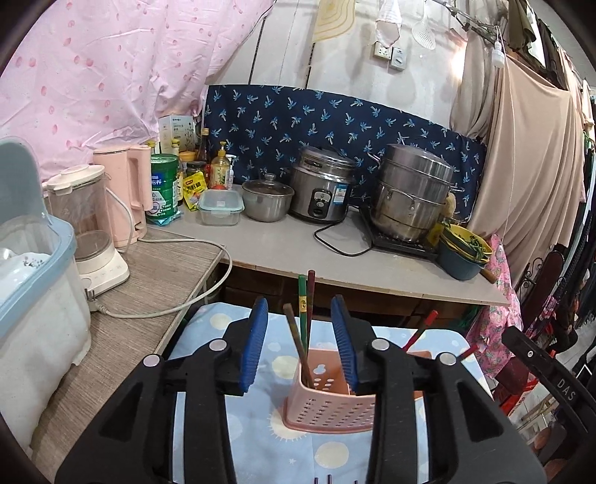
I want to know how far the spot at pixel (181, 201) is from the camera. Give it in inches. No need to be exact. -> 31 inches
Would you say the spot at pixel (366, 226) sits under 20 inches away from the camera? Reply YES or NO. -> NO
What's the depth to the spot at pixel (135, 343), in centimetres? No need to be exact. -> 26 centimetres
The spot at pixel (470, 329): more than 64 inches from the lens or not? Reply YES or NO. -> NO
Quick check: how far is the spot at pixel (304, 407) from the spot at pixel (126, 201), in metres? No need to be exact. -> 0.54 metres
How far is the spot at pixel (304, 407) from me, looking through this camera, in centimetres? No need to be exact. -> 22 centimetres
